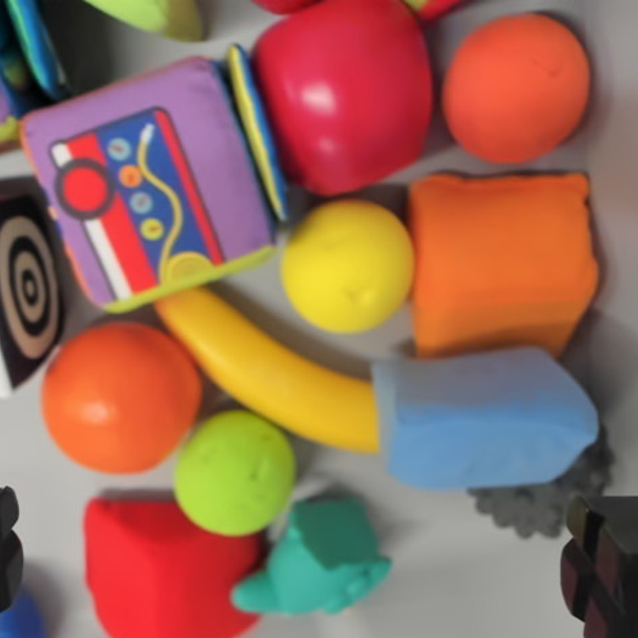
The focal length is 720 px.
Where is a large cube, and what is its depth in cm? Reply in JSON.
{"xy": [147, 173], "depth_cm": 26.4}
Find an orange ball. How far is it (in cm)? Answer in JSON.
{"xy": [120, 387], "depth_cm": 30.5}
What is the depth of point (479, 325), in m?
0.319
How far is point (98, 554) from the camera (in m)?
0.372
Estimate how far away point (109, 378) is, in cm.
30.5
